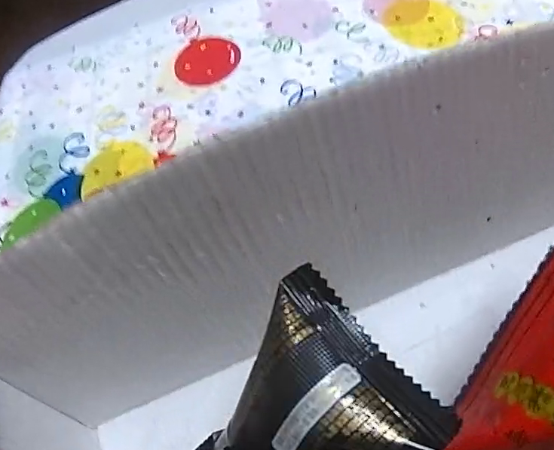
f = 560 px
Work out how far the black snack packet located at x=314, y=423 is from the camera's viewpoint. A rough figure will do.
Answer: 121 millimeters
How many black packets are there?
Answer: Just one
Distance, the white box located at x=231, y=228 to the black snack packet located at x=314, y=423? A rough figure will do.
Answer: 61 millimeters
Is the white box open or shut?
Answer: Open
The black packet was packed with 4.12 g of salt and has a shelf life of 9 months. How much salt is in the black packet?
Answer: The black packet has 4.12 g of salt.
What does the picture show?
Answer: A shiny black and gold packet and a red packet sit in an open white box, with a colourful balloon-patterned surface beyond its wall.
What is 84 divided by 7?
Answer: 84 divided by 7 is 12.
